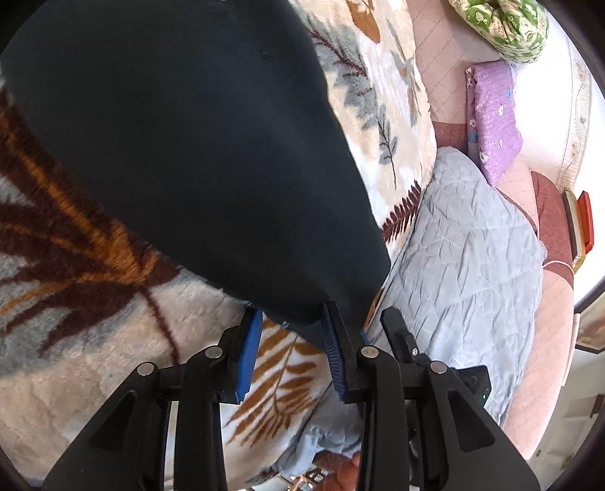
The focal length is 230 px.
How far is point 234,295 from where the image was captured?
10.0 cm

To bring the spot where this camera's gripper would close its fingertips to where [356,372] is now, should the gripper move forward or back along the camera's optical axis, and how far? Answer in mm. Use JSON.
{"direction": "back", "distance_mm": 60}

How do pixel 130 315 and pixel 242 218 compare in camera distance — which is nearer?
pixel 130 315

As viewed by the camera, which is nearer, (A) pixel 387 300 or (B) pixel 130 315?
(B) pixel 130 315

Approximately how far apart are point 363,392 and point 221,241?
7.5cm

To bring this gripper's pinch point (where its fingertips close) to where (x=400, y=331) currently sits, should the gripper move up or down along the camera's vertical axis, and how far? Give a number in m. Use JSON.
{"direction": "down", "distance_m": 0.026}

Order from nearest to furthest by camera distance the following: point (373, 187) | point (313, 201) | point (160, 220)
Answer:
point (160, 220), point (313, 201), point (373, 187)

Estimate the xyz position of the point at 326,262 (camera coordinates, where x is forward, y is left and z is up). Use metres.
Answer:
(0.131, -0.020, -0.009)

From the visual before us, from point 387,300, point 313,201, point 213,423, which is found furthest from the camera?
point 387,300

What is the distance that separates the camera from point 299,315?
126mm

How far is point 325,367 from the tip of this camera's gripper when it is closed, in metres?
0.128

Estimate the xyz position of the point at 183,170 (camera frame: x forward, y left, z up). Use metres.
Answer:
(0.068, 0.035, 0.025)

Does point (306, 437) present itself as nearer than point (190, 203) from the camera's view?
No

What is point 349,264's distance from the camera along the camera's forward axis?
150 millimetres

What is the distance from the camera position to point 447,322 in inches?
9.24

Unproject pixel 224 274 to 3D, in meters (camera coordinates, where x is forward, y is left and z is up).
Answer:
(0.093, 0.027, -0.011)

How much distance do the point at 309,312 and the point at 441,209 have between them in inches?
11.99

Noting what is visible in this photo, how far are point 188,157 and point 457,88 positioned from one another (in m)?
0.476

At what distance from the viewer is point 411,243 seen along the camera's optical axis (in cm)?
31.1

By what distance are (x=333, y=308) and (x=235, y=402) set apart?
67 millimetres

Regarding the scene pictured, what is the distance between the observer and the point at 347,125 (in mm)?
142

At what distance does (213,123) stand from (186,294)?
0.065m

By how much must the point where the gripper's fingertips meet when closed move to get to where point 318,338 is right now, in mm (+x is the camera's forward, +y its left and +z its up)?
(23, -19, -29)

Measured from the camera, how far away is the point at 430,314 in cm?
24.2

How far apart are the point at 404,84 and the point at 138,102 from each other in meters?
0.309

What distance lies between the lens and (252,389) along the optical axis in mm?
123

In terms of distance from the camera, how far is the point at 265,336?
0.414 ft
